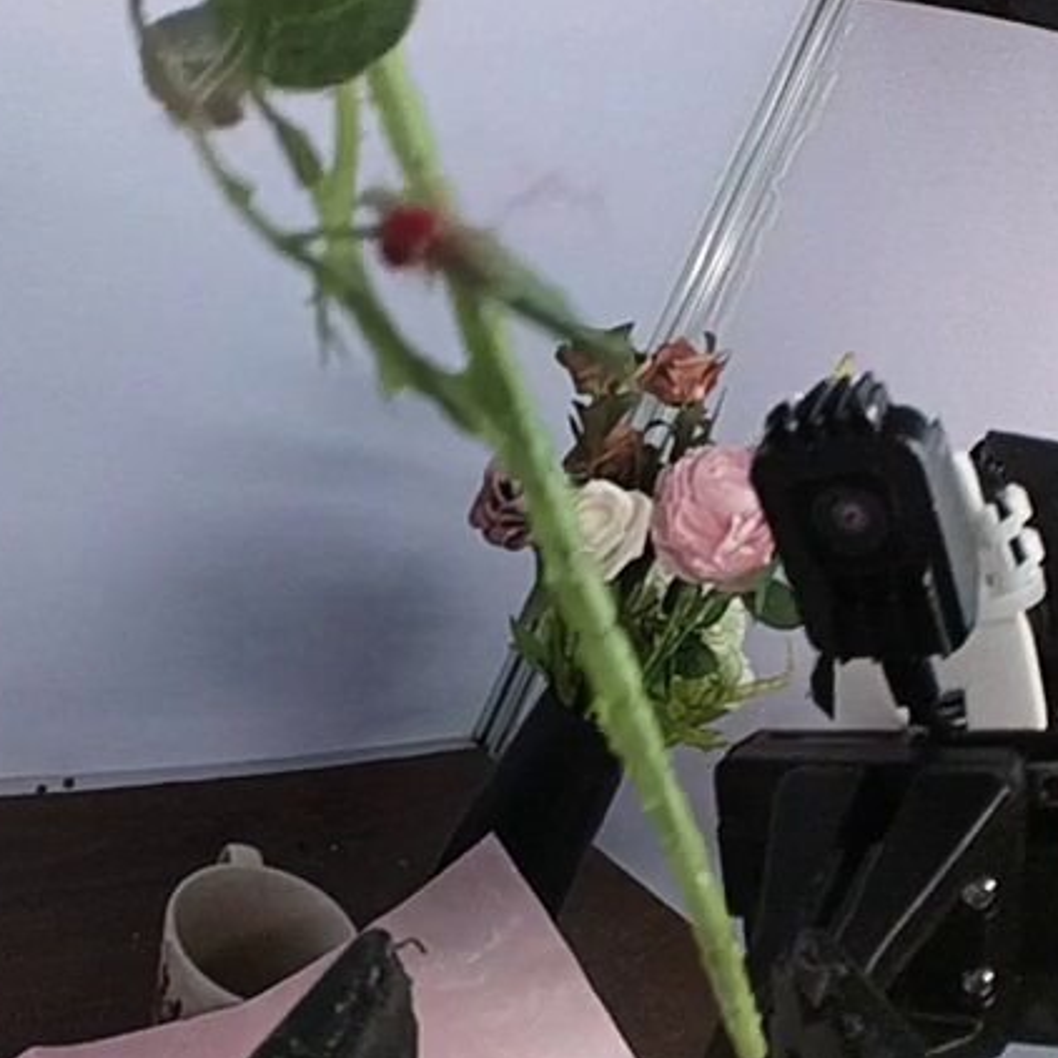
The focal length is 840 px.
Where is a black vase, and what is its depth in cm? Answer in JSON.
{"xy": [545, 801], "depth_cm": 53.2}
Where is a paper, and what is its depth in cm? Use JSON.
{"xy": [517, 1031], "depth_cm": 34.0}
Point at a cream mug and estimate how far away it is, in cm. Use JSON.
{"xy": [244, 923], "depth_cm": 36.1}
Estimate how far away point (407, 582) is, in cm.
74.2
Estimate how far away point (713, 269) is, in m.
0.828
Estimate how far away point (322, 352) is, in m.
0.576
